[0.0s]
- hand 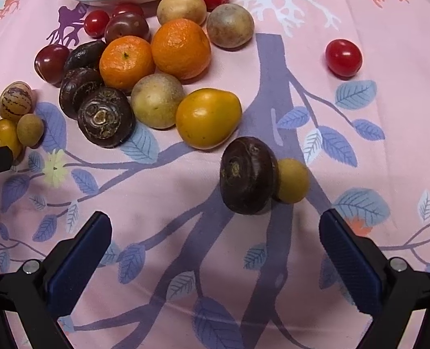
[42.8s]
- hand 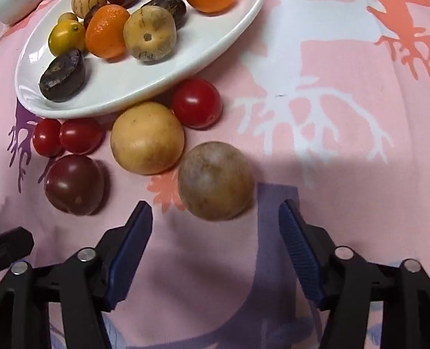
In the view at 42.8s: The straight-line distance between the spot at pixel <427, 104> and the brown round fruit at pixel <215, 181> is 159 mm.
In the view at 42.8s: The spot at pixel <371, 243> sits 118 mm from the camera.
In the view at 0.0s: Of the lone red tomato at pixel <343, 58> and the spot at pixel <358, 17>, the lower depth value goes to the lone red tomato at pixel <343, 58>.
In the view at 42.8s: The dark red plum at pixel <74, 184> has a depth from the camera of 132 mm.
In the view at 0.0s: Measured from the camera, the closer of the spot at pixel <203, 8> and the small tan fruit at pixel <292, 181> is the small tan fruit at pixel <292, 181>.
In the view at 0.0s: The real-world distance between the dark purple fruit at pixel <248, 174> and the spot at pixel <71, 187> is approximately 135 mm.
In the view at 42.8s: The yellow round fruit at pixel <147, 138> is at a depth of 132 mm.
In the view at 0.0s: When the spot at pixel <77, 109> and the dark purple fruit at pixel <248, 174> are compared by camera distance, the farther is the spot at pixel <77, 109>.
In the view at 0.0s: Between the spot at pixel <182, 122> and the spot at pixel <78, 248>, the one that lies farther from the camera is the spot at pixel <182, 122>.
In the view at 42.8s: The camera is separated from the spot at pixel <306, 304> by 117 mm.
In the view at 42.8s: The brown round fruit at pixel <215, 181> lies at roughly 117 mm from the camera.
